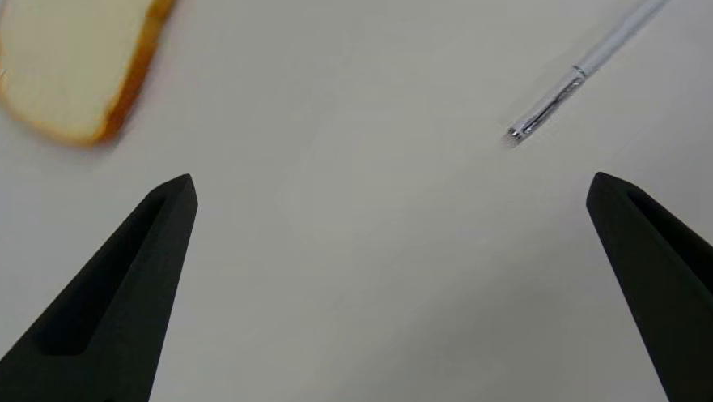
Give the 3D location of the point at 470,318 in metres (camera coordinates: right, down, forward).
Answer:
(0.065, 0.067, 0.294)

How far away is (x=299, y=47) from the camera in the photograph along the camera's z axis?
1.033 ft

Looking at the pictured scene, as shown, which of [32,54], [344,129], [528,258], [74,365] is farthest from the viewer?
[32,54]

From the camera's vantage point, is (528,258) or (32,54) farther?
(32,54)

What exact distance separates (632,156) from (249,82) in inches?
8.74

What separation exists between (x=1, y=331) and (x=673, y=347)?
1.405 feet

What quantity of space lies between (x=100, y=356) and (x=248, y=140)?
0.854 feet

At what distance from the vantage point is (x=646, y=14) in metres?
0.269

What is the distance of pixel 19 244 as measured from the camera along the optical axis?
36.8 cm

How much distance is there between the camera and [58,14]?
32.9cm

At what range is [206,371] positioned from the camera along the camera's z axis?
0.335 m

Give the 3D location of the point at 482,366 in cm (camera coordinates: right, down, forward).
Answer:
(7.2, 9.4, 29.3)

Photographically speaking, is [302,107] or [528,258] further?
[302,107]

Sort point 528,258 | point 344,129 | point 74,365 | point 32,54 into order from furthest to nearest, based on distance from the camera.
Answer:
point 32,54
point 344,129
point 528,258
point 74,365

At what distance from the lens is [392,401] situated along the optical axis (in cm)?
30.6

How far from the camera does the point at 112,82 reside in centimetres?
32.2

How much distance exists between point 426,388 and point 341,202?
0.120 meters

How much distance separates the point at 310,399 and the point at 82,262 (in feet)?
0.598

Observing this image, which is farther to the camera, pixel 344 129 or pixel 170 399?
pixel 170 399

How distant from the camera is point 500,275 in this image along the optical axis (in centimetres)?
28.9

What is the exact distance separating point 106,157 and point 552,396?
31.4 centimetres

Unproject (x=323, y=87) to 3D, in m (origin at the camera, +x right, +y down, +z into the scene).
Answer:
(-0.020, -0.067, 0.312)

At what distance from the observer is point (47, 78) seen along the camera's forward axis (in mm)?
333
